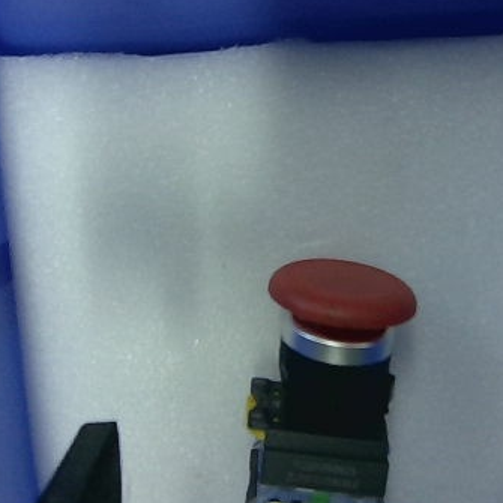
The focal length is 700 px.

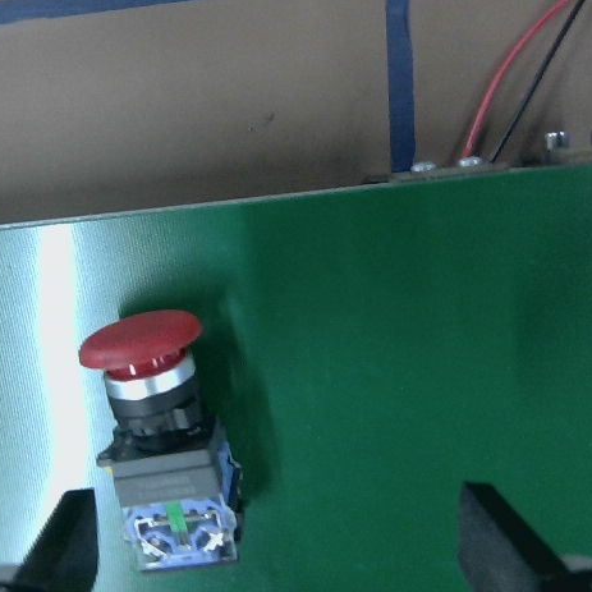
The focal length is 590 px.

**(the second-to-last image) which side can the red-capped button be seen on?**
Right.

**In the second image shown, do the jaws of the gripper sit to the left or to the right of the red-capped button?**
Right.

